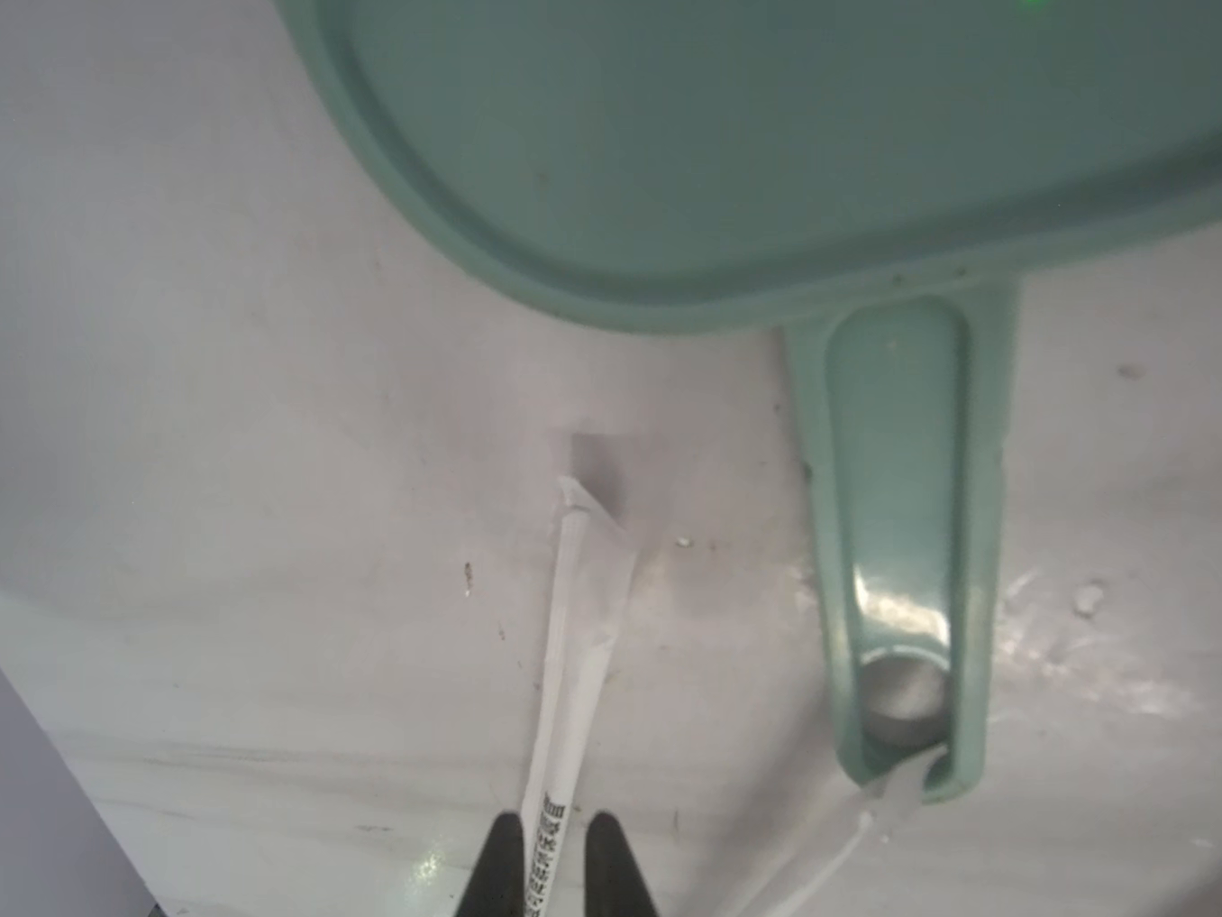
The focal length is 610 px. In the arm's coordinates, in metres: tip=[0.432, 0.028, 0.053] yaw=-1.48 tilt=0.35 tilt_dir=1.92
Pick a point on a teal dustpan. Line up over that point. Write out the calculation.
Teal dustpan: at (835, 110)
Spot straight below the gripper: (615, 691)
Gap right in the image ≈ 0.020 m
Gap up in the image ≈ 0.093 m
Image right, in the arm's axes = (cos(yaw), sin(yaw)) = (cos(-1.48), sin(-1.48)) = (0.091, -0.996)
Image up, in the arm's axes = (-sin(yaw), cos(yaw)) = (0.996, 0.091)
Move = gap right * image right + gap up * image up = 0.020 * (0.091, -0.996) + 0.093 * (0.996, 0.091) = (0.094, -0.011) m
Goal = tip + move = (0.432, 0.028) + (0.094, -0.011) = (0.526, 0.017) m
Distance to move = sqrt(0.094^2 + (-0.011)^2) = 0.095 m
Lined up before the move (within 0.02 m)? 0.095 >= 0.02, so no
